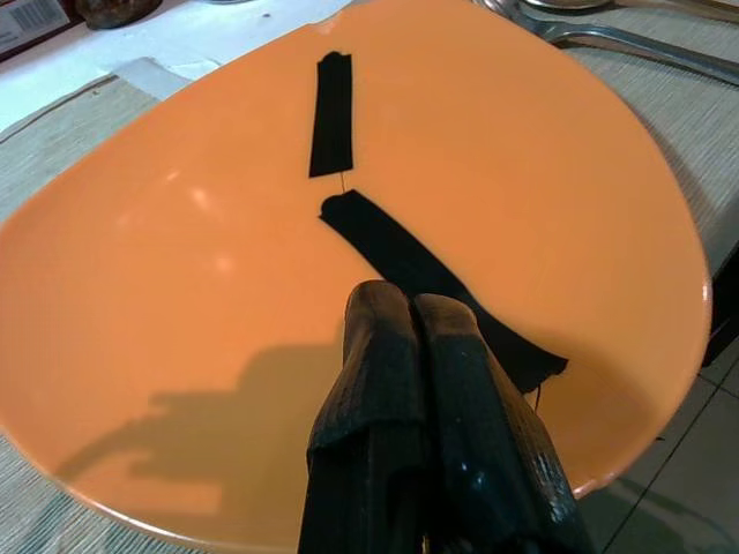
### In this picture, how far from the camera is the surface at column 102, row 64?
314 mm

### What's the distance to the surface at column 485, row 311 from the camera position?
131 mm

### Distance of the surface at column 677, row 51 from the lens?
187 mm

